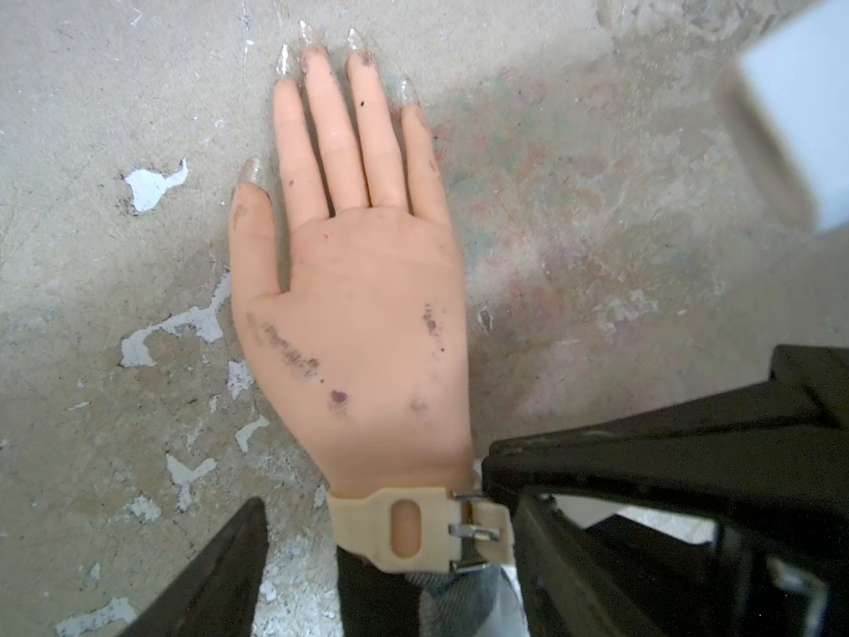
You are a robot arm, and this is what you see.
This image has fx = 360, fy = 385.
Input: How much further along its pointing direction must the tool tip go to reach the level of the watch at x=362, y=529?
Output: 0.6 cm
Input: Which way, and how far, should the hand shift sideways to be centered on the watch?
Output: Left: 0.9 cm
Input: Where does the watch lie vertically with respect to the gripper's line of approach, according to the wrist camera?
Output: Down: 1.3 cm
